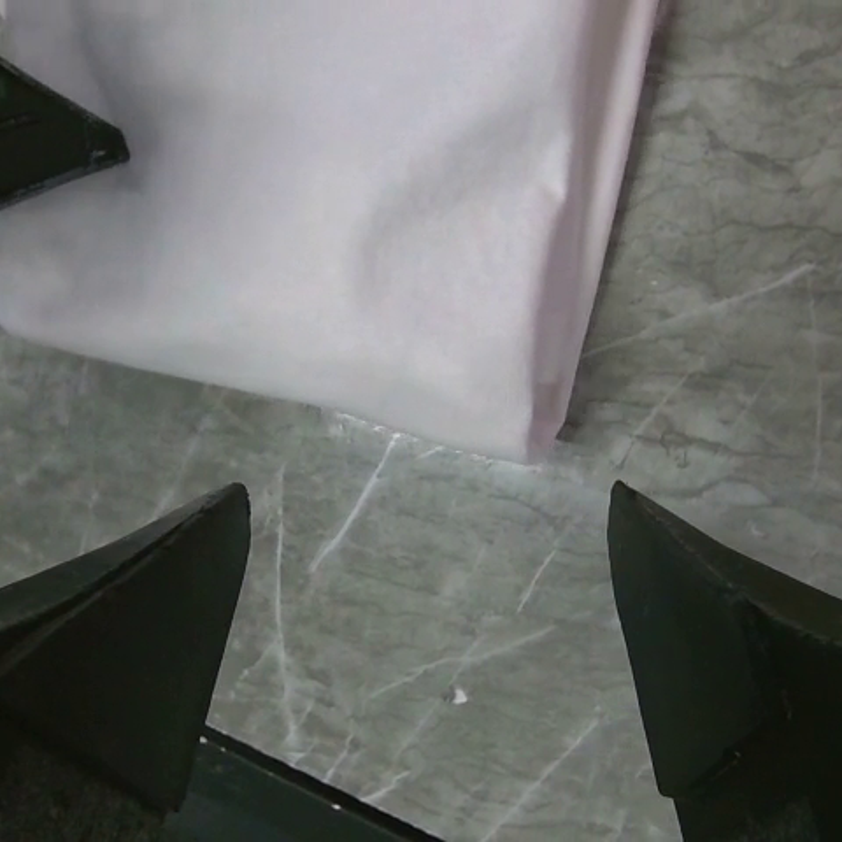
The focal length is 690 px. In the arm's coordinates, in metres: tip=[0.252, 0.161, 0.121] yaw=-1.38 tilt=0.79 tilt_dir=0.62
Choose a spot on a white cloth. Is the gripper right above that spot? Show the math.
White cloth: pixel (355, 218)
Where the gripper would land: (526, 439)
Error right in the picture ~ -0.060 m
Error up in the picture ~ 0.070 m
Picture right, in the arm's axes = (cos(yaw), sin(yaw)) = (cos(-1.38), sin(-1.38)) = (0.190, -0.982)
Picture up, in the arm's axes = (-sin(yaw), cos(yaw)) = (0.982, 0.190)
Move = error right * picture right + error up * picture up = -0.060 * (0.190, -0.982) + 0.070 * (0.982, 0.190) = (0.057, 0.072) m
Target = tip + move = (0.252, 0.161) + (0.057, 0.072) = (0.309, 0.233) m
Length of the move = sqrt(0.057**2 + 0.072**2) = 0.092 m
Lined up (within 0.02 m)? 0.092 >= 0.02, so no
